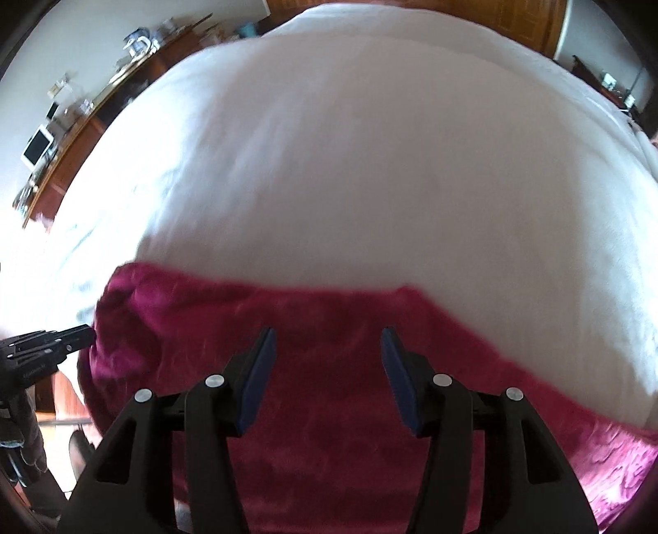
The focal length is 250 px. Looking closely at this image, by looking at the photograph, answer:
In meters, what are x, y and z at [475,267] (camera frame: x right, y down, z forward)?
(0.116, -0.004, 0.173)

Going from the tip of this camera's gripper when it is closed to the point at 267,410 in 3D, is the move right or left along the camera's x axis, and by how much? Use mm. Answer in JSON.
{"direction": "left", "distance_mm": 44}

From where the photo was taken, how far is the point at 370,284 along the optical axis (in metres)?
0.186

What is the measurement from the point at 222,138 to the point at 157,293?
0.208 meters

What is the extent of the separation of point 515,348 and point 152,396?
228mm

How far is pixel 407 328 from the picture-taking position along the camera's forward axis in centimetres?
16.6

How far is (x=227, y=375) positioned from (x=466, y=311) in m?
0.165

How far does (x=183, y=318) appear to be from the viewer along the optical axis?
0.627 ft

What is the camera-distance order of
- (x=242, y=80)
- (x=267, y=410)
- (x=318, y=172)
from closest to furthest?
(x=267, y=410)
(x=318, y=172)
(x=242, y=80)

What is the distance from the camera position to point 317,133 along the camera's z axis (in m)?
0.236

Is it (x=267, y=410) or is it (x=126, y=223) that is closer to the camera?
(x=267, y=410)

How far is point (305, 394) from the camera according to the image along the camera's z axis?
16.2 centimetres

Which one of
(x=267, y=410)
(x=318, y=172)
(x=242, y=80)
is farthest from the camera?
(x=242, y=80)

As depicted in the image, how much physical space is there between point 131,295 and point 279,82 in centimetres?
33.0

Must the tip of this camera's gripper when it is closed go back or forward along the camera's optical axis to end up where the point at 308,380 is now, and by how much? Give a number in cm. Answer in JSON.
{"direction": "forward", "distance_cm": 3.5}

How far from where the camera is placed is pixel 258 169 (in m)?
0.238

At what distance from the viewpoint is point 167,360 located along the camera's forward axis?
182 mm

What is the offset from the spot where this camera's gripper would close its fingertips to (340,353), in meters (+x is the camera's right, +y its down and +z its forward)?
(0.008, 0.018, 0.037)

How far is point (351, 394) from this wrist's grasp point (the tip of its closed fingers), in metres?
0.059

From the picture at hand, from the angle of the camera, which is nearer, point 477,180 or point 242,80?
point 477,180

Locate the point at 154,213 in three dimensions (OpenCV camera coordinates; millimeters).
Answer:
(-220, -75, 262)

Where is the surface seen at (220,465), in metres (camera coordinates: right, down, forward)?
(-0.026, 0.046, 0.043)

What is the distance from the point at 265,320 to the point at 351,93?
264 mm

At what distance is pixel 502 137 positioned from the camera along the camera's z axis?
191 millimetres

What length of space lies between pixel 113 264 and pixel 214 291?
0.720 feet

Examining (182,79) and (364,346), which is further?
(182,79)

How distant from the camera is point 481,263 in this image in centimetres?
17.2
